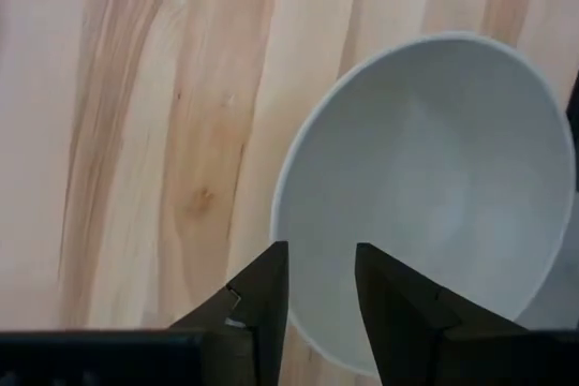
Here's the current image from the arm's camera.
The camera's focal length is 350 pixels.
The lateral correction needed for the bowl at pixel (428, 172) is to the right.
The approach depth from the fingertips to the bowl at pixel (428, 172) is about 144mm.
